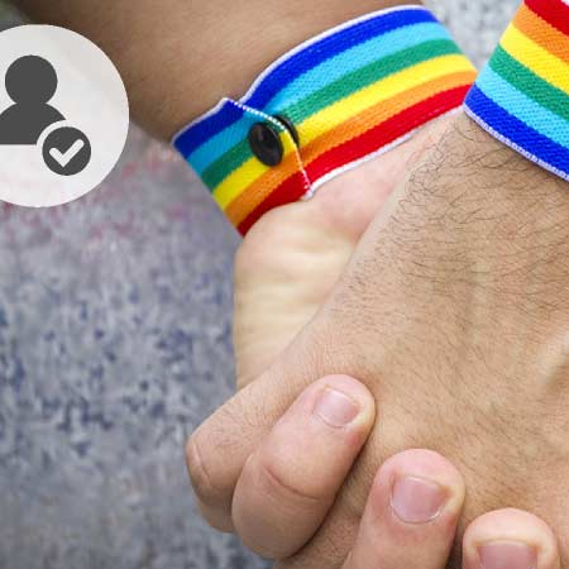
* **the rainbow wristband located at [326, 110] aperture needed (millimeters):** 28
